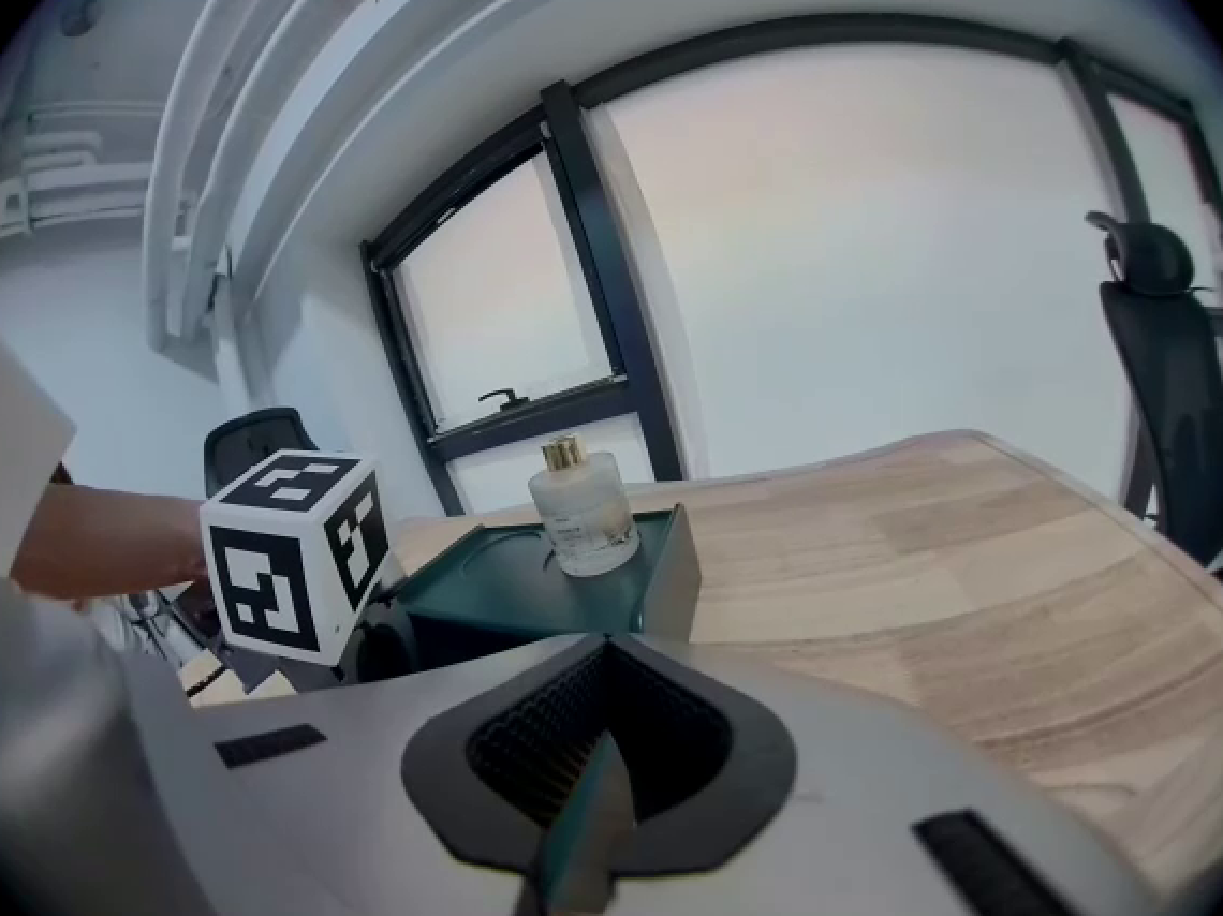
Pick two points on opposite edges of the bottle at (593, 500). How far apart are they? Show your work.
Actual size ≈ 5.8 cm
Endpoints: (542, 518), (623, 491)
Size in pixels = √((623 - 542)² + (518 - 491)²) = 85 px
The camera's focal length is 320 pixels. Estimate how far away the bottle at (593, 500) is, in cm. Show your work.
Distance from the camera = focal length × actual size / size in pixels = 320 × 5.8 / 85 = 21.8 cm
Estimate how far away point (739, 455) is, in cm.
82.8
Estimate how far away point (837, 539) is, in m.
0.27
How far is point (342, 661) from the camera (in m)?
0.13
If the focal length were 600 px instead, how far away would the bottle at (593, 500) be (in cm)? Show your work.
Distance from the camera = focal length × actual size / size in pixels = 600 × 5.8 / 85 = 40.9 cm
